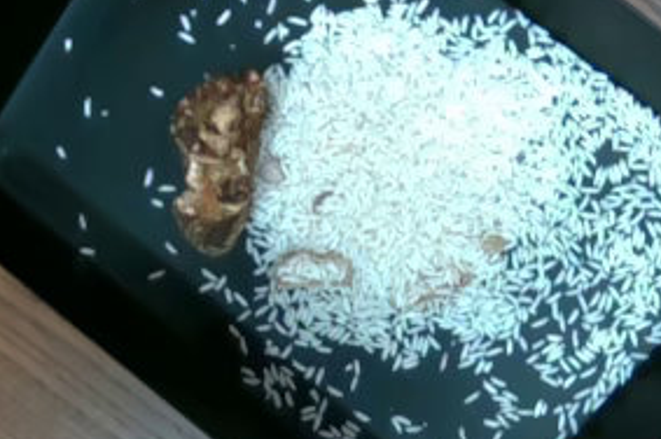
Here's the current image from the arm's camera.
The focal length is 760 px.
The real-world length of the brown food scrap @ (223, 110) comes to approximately 59 mm.
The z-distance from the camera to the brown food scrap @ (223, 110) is 253 mm.
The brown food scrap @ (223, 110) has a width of 25 mm.
